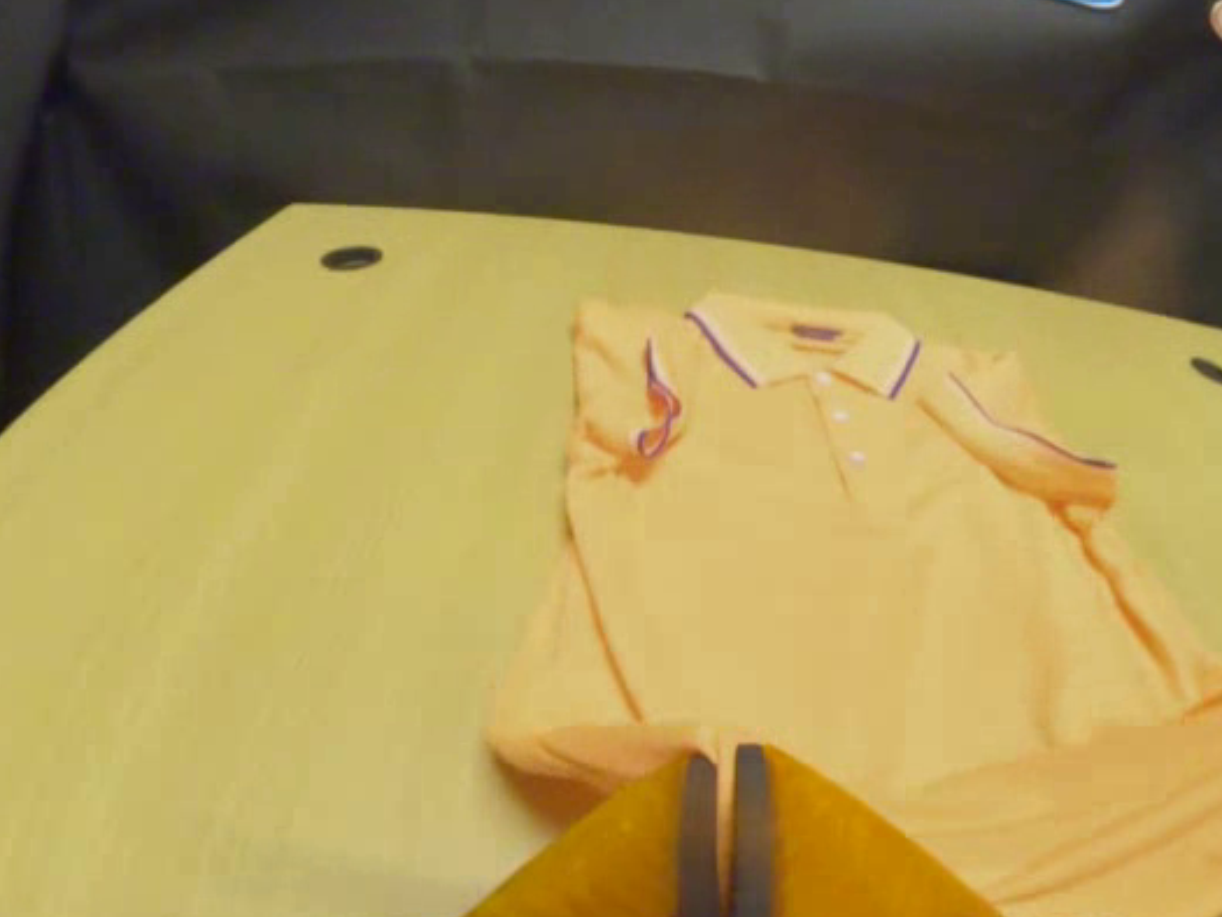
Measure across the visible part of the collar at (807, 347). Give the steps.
True size ≈ 17.4 cm
Opposite edges: (703, 334), (916, 361)
Size in the image = sqrt((916 - 703)^2 + (361 - 334)^2) = 215 px
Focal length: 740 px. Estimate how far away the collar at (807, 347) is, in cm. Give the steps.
Depth = focal length * true size / size in the image = 740 * 17.4 / 215 = 59.9 cm
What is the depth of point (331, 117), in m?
0.706
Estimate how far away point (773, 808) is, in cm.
11.5
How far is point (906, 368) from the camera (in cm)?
57.6
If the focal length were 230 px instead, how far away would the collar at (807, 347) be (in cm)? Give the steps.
Depth = focal length * true size / size in the image = 230 * 17.4 / 215 = 18.6 cm
